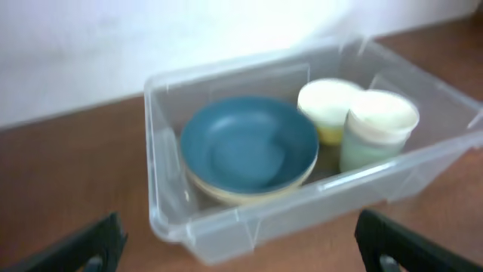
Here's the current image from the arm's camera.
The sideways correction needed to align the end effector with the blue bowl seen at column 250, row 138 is 15 millimeters to the right.
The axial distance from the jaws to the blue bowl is 310 millimeters.
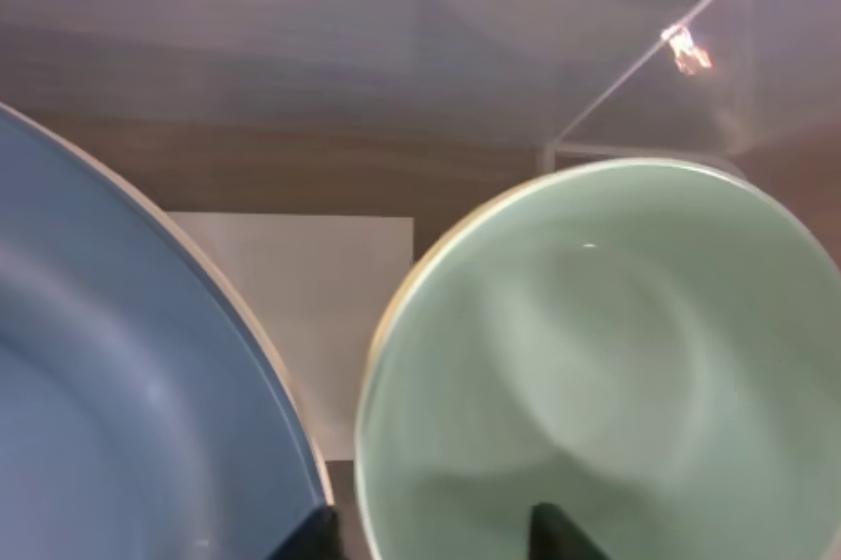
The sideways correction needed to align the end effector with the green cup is 53 millimeters to the right.
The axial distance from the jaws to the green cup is 81 millimeters.
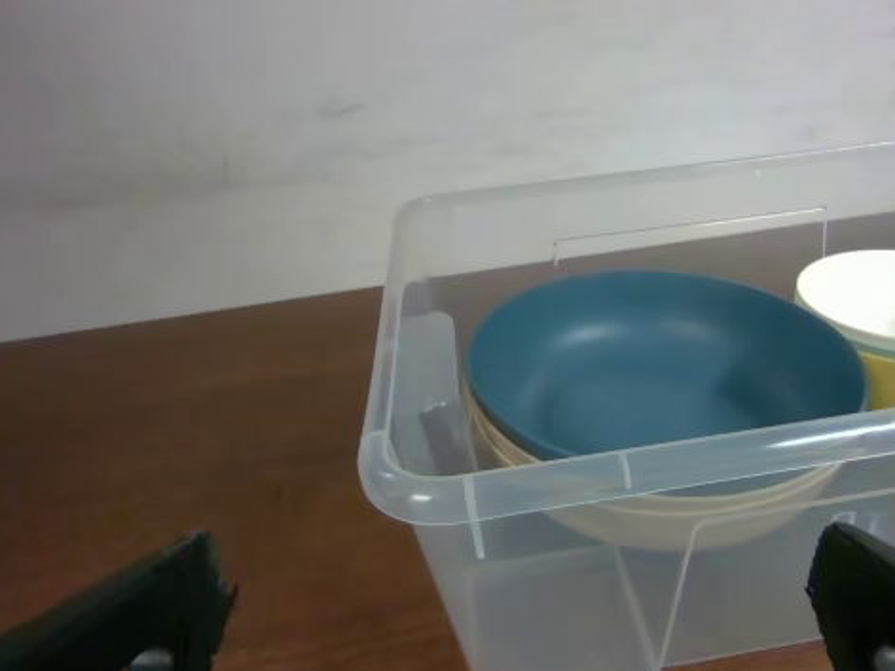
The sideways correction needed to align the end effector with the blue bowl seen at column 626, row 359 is 65 millimeters to the right.
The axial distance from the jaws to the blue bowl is 281 millimeters.
